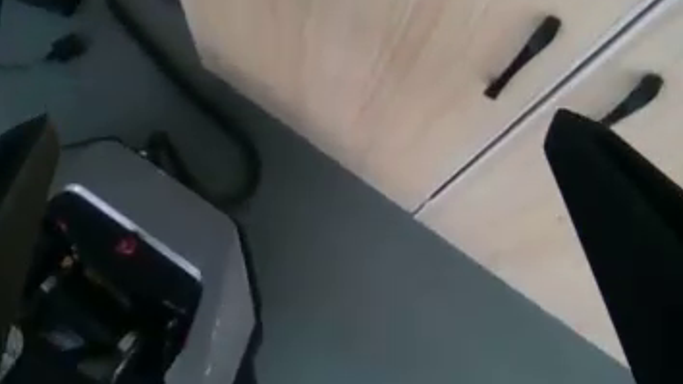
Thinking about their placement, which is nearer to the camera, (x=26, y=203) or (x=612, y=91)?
(x=26, y=203)

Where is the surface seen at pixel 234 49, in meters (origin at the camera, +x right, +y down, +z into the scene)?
(-0.168, -0.224, 0.976)

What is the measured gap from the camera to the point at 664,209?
103 mm

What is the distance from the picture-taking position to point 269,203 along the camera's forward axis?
1116mm

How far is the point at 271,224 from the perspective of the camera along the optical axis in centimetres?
111.1

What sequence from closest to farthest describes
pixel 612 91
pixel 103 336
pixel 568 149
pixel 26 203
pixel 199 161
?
1. pixel 26 203
2. pixel 568 149
3. pixel 612 91
4. pixel 103 336
5. pixel 199 161

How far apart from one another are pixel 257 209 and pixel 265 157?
94mm

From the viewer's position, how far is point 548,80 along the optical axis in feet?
1.842

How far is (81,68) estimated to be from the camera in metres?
1.161

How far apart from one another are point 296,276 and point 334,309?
0.278 ft

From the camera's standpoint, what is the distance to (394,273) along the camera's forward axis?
1095 mm

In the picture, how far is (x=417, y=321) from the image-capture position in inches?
42.65

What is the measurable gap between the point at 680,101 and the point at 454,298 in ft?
2.115

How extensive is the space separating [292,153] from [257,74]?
0.575 ft

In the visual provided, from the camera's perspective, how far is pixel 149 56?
1159 mm

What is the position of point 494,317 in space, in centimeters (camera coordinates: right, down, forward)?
(24.5, 20.3, 108.3)

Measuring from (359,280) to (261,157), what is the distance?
27.5 centimetres

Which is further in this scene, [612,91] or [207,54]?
[207,54]

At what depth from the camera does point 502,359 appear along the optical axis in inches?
42.27

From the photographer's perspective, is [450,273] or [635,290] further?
[450,273]

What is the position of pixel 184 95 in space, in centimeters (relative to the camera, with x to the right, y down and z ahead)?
(-29.2, -17.8, 114.9)

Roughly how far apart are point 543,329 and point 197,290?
55.9cm

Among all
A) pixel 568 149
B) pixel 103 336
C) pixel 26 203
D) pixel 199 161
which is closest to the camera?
pixel 26 203
